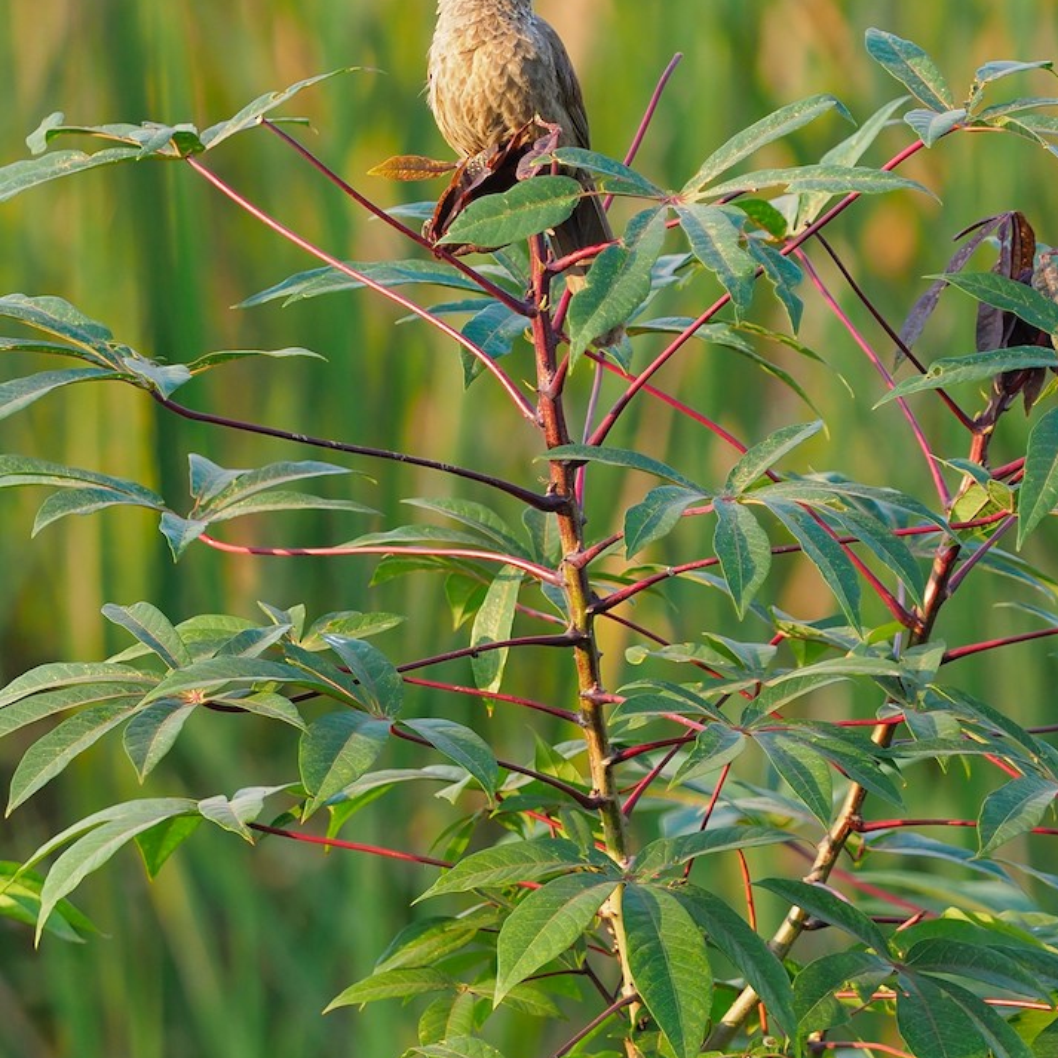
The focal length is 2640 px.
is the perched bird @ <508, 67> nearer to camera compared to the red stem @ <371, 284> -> Nope.
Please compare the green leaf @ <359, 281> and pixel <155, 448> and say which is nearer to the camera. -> green leaf @ <359, 281>
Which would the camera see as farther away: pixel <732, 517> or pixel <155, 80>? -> pixel <155, 80>
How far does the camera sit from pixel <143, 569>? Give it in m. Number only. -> 1.82
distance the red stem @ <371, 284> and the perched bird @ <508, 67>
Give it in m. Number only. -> 0.38
